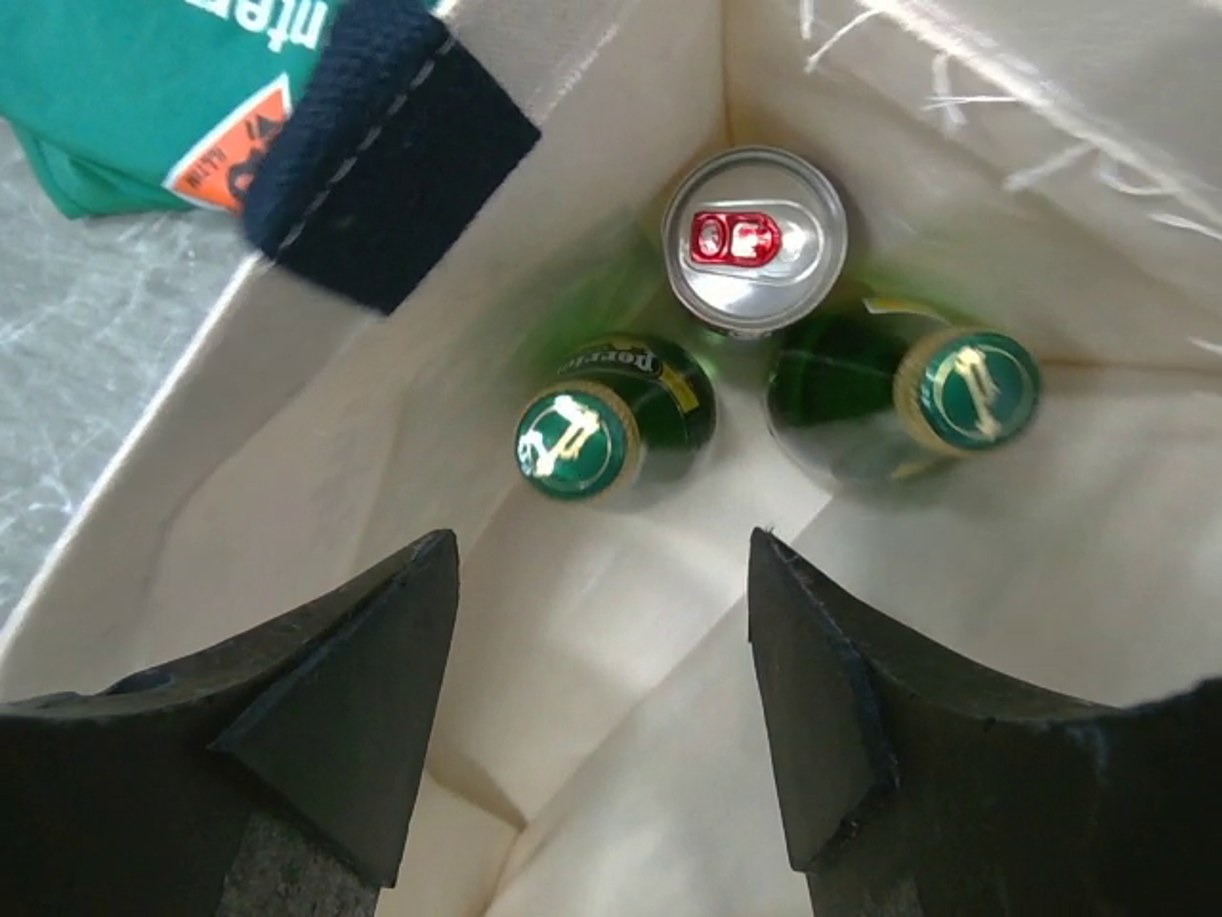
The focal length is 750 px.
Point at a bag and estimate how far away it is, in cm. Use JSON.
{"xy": [1020, 167], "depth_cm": 12.0}
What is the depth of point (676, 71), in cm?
14.8
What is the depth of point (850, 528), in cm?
31.3
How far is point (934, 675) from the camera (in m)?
0.077
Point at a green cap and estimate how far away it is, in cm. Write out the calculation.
Pixel: (579, 440)
Edges: (520, 469), (631, 413)
Size in pixels = √((631 - 520)² + (469 - 413)²) = 124 px
Physical size ≈ 2.8 cm
Depth = focal length · physical size / size in pixels = 750 · 2.8 / 124 = 16.9 cm
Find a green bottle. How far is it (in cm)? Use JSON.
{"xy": [625, 415], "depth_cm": 17.0}
